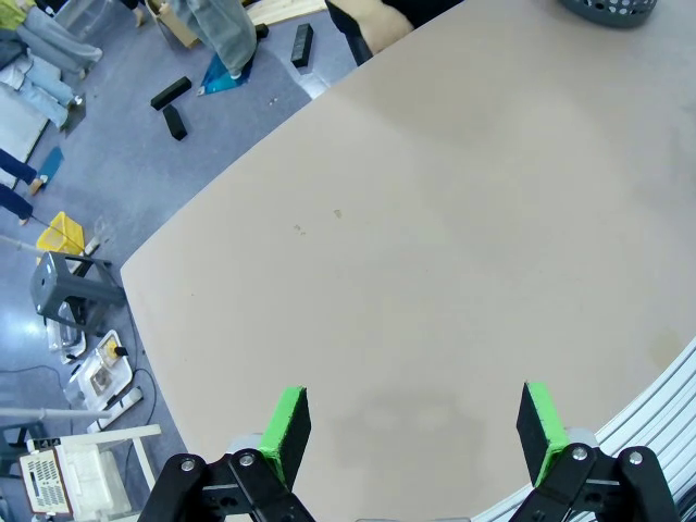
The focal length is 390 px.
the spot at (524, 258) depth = 42 cm
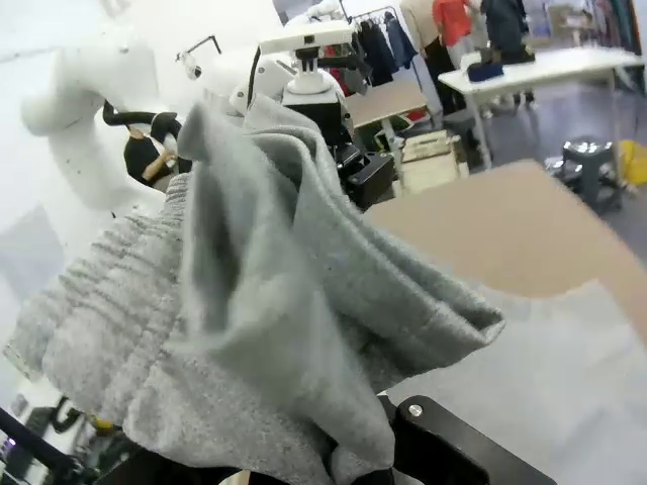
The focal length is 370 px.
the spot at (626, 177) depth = 170 cm
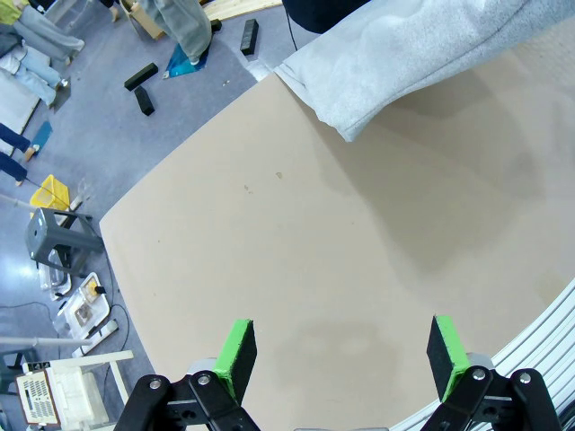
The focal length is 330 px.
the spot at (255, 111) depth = 55 cm
